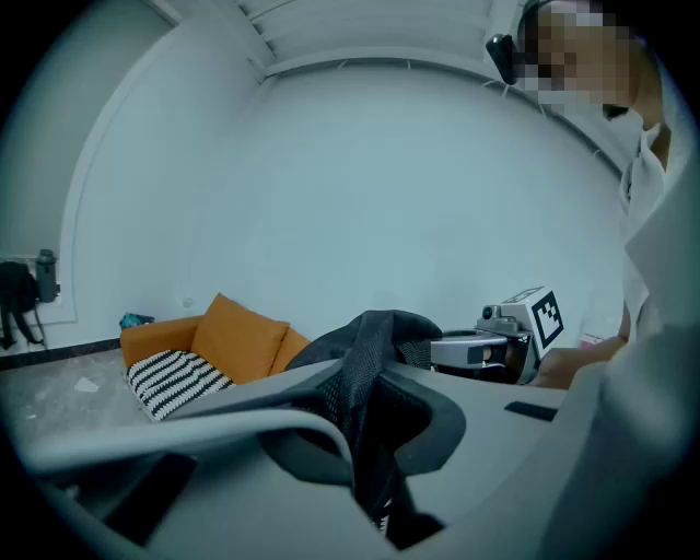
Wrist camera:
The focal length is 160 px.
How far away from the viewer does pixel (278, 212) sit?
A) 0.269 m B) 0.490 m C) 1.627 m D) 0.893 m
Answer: D
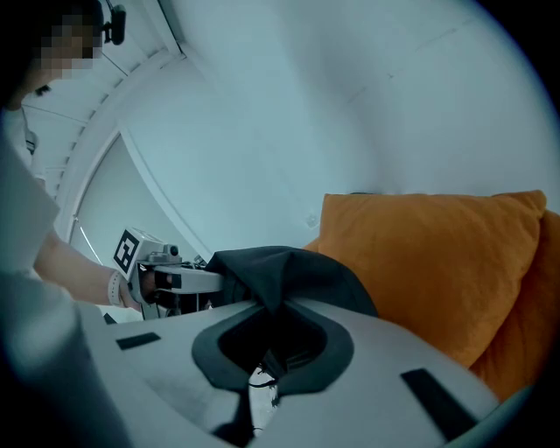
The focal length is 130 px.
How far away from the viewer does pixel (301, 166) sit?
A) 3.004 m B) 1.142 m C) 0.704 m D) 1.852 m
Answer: C
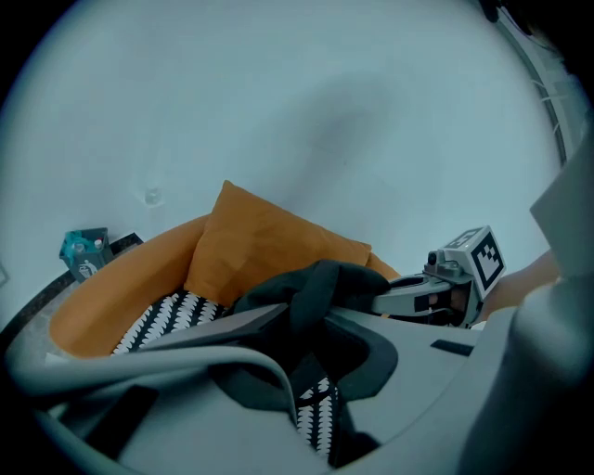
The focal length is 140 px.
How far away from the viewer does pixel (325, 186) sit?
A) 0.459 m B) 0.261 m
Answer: A
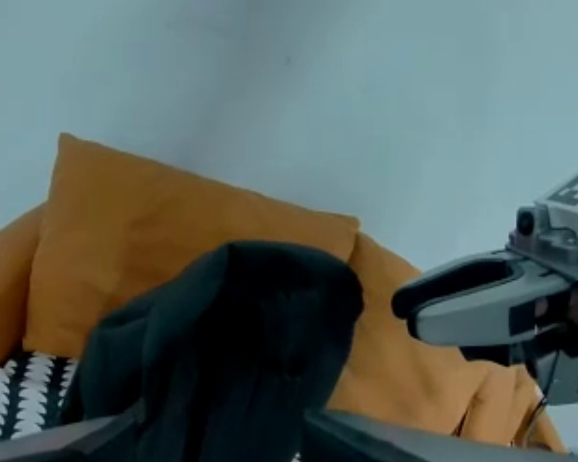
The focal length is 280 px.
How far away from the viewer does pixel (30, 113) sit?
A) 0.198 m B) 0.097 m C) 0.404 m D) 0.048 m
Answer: C
